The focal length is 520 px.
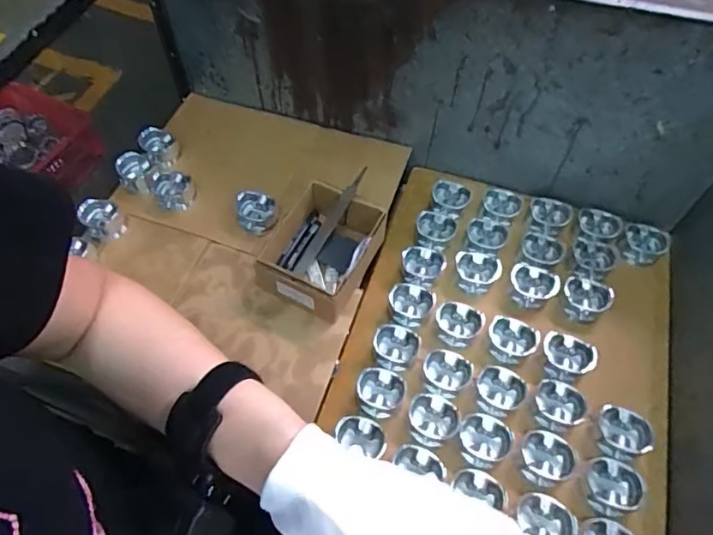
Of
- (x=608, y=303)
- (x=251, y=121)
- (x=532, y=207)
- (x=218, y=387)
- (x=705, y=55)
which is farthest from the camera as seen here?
(x=251, y=121)

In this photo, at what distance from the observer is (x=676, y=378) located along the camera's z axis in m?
0.870

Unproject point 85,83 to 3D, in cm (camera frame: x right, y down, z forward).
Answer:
(-89.7, -60.8, 163.3)

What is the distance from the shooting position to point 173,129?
1087mm

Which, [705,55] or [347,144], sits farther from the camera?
[347,144]

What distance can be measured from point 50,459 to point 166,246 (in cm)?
64.6

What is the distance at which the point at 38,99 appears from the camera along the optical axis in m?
1.419

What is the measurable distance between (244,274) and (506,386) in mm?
472

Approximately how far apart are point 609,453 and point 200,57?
3.387 feet

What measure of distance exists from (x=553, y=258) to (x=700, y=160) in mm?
288

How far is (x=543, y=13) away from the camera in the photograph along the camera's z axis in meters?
0.781

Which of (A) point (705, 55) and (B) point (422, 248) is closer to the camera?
(A) point (705, 55)

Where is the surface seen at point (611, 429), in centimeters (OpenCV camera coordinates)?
(38.0, 24.1, 81.0)

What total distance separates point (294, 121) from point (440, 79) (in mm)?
354

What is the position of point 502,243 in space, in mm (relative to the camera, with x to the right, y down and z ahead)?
(269, -45, 972)

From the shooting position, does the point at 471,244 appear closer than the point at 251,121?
Yes

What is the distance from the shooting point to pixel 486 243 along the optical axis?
97.8 cm

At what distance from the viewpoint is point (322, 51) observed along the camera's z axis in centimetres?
97.7

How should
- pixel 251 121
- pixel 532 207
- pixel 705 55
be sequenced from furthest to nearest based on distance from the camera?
pixel 251 121, pixel 532 207, pixel 705 55

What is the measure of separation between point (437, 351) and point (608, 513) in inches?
12.43

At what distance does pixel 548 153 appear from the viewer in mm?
997

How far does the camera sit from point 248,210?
0.944 m

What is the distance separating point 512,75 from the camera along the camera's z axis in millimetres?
880
